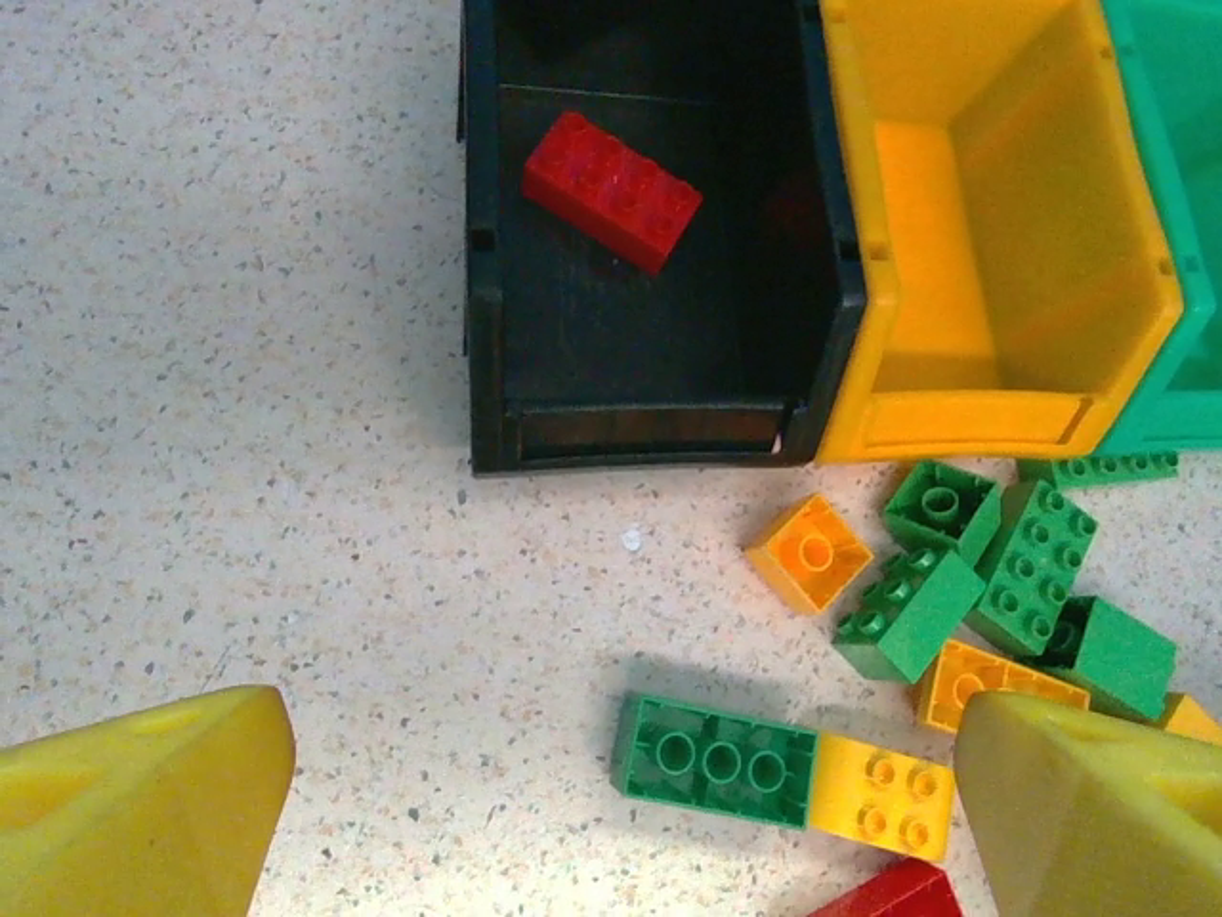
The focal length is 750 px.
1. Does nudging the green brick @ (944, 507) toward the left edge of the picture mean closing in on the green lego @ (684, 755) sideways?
yes
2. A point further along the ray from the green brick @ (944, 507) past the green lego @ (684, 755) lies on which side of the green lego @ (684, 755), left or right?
left
